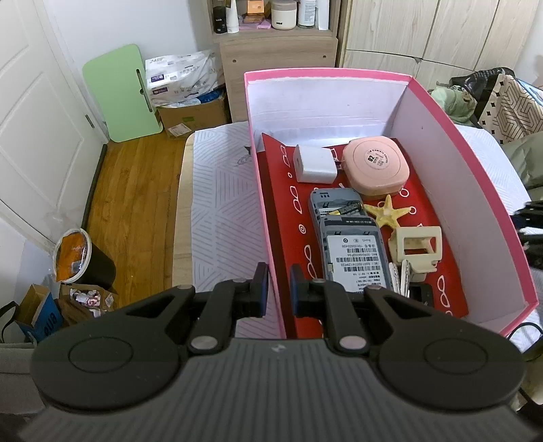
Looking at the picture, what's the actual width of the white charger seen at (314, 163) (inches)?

~1.8 in

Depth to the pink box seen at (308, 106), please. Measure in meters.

~0.281 m

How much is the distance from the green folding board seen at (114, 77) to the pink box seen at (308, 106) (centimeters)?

~133.6 cm

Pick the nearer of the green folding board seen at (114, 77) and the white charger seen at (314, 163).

the white charger

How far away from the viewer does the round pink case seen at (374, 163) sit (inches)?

~10.5 in

